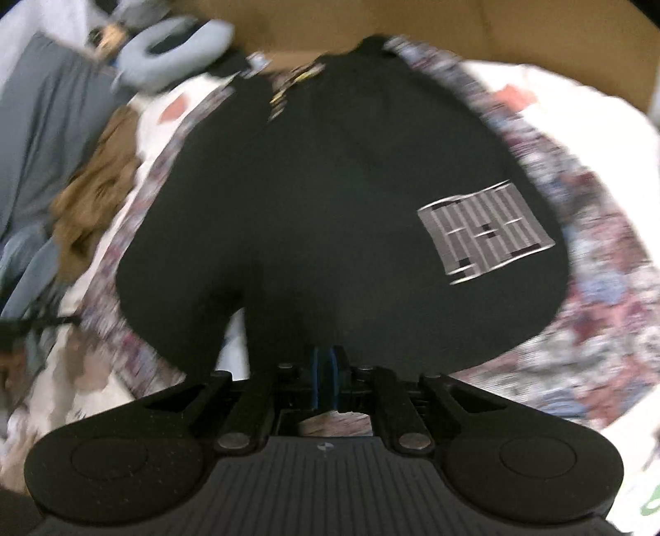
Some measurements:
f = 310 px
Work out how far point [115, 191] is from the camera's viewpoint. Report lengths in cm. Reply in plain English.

Point [115, 191] lies at roughly 43.4 cm from the camera.

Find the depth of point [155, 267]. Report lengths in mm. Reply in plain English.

Measured from the camera, point [155, 267] is 313 mm away.

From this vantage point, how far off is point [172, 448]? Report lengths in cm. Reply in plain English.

From the viewpoint of this photo, point [172, 448] is 4.9 cm away.

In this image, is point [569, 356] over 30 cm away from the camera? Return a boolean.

false

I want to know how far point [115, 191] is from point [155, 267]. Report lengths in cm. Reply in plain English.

The distance from point [115, 191] to point [155, 267] is 26.2 cm.

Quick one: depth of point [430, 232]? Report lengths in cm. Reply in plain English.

The z-distance from the camera to point [430, 232] is 22.5 cm.

